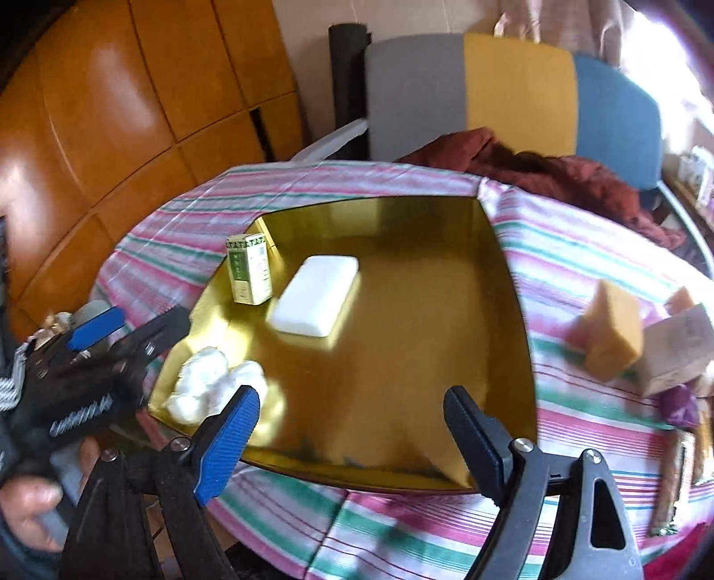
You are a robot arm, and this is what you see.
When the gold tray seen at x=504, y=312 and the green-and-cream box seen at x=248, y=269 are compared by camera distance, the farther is the green-and-cream box.
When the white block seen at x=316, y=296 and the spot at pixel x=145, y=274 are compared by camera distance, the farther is the spot at pixel x=145, y=274.
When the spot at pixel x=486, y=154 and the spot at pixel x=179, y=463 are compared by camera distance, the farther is the spot at pixel x=486, y=154.
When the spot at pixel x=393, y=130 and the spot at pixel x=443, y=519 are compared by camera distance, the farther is the spot at pixel x=393, y=130.
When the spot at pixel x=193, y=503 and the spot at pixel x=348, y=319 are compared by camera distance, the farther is the spot at pixel x=348, y=319.
